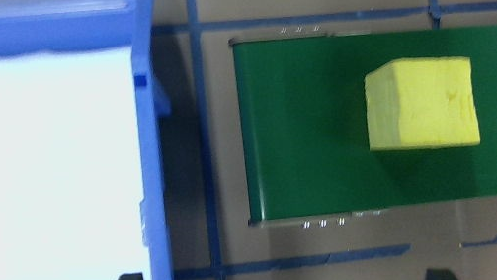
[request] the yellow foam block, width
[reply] 3.0 inches
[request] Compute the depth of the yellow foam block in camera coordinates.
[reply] 13.1 inches
